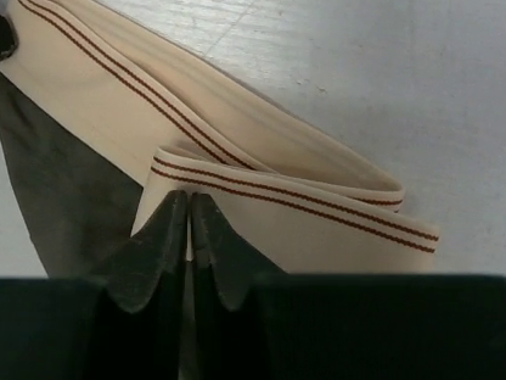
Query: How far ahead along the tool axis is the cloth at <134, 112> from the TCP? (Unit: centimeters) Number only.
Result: 4
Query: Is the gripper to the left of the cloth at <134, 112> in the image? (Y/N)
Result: N.
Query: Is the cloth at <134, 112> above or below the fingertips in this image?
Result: Above.
